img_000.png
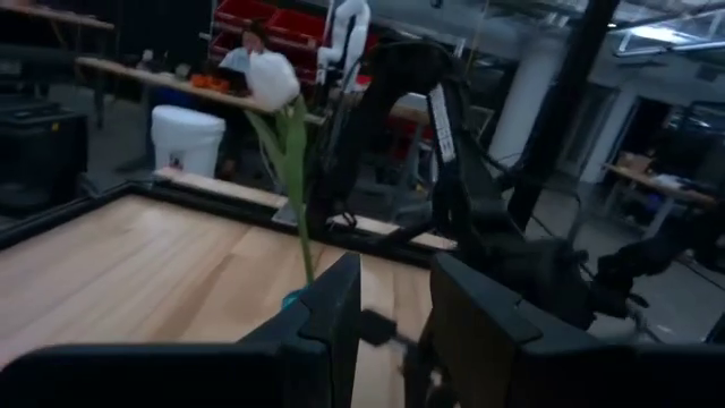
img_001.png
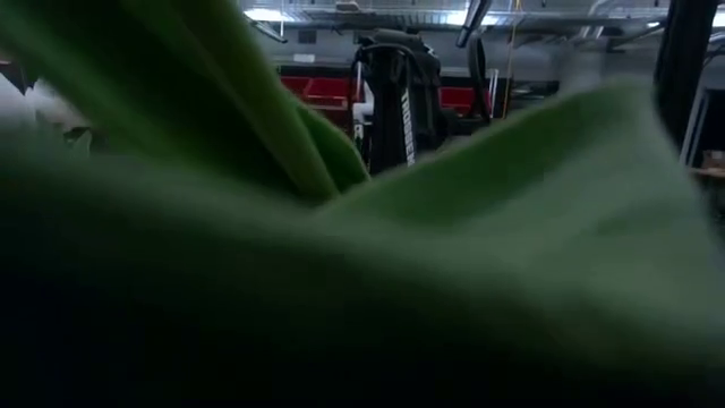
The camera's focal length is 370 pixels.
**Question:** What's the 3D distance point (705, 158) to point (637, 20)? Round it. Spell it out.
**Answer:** Six feet

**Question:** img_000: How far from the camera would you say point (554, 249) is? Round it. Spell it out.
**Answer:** One foot

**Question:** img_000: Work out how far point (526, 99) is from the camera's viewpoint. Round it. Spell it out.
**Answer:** Fourteen feet

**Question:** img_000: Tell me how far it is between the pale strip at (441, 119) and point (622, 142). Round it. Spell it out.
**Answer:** Eighteen feet

